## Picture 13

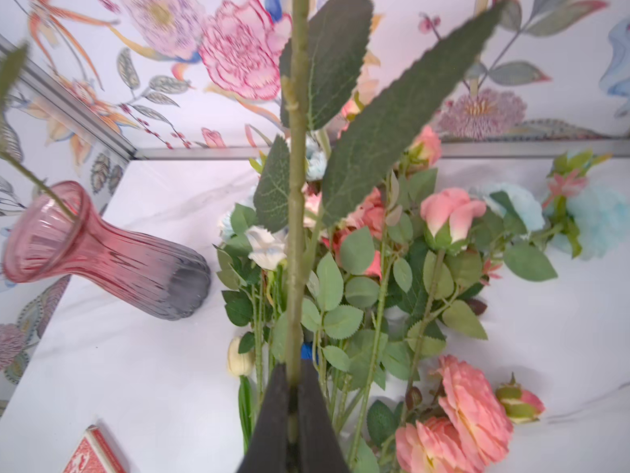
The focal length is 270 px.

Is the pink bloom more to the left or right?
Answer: right
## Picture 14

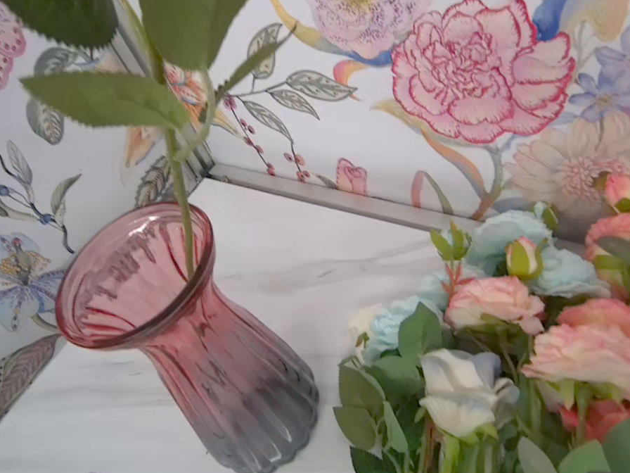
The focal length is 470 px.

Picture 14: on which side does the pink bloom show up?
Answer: right
